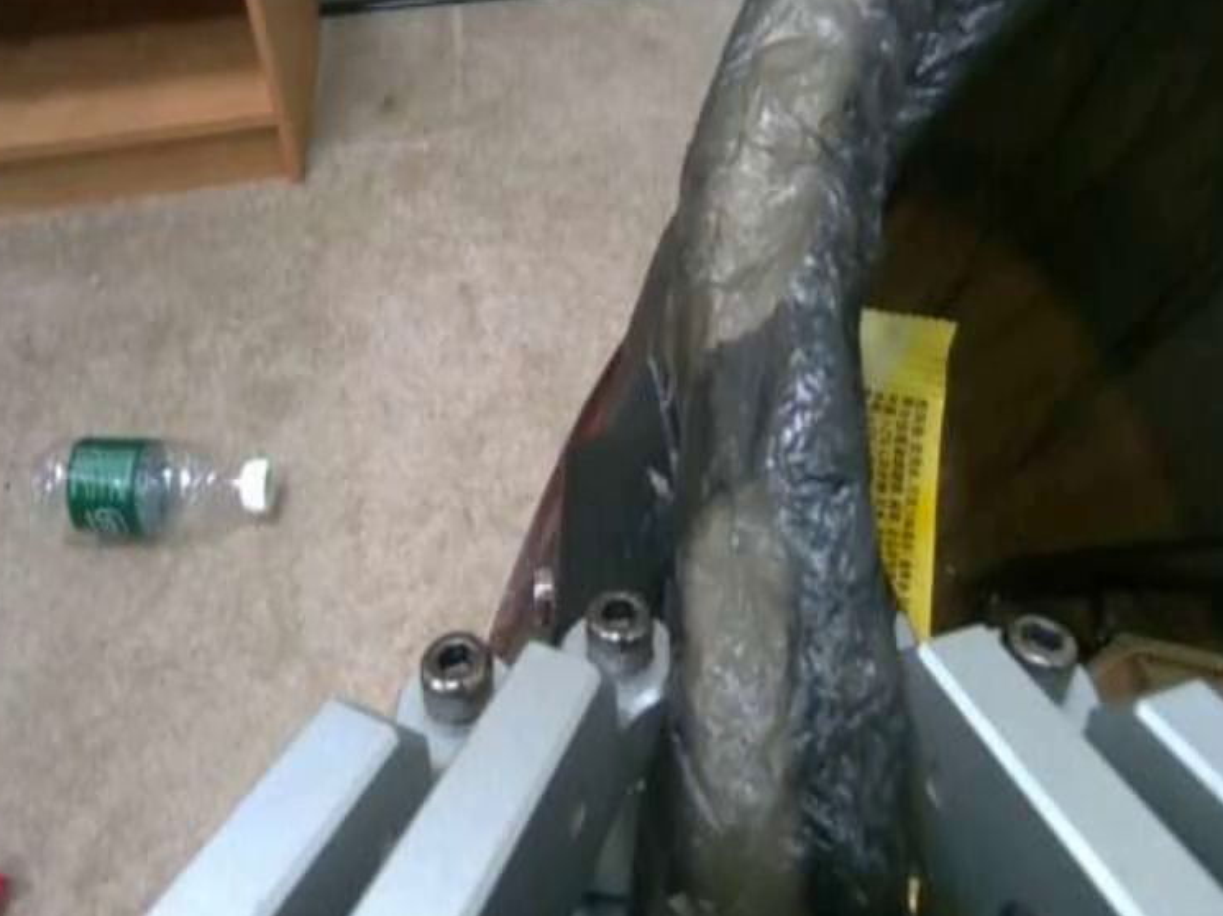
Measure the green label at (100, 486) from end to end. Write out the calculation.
True size ≈ 5.2 cm
Edge pixels: (68, 484), (137, 489)
Apparent size = √((137 - 68)² + (489 - 484)²) = 69 px
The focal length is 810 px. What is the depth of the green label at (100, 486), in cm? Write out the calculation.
Distance from the camera = focal length · true size / apparent size = 810 · 5.2 / 69 = 61.0 cm
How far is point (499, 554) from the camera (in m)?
0.604
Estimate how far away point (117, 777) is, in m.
0.522
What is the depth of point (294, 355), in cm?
73.5
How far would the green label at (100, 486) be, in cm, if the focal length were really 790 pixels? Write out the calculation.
Distance from the camera = focal length · true size / apparent size = 790 · 5.2 / 69 = 59.5 cm
